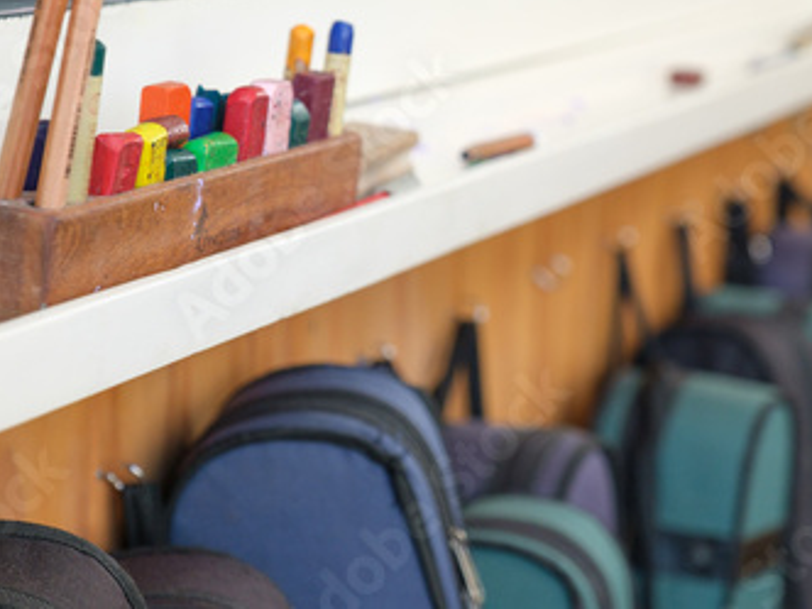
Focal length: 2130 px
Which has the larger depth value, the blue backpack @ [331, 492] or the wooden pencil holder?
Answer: I think the blue backpack.
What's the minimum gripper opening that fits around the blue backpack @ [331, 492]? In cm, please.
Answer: My estimate is 14.2cm.
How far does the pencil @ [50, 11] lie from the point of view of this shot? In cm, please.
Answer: Estimated at 84.7cm.
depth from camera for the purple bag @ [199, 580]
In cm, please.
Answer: 99.2cm from the camera.
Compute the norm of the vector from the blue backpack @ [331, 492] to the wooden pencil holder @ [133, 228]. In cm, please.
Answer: That's roughly 22.4cm.
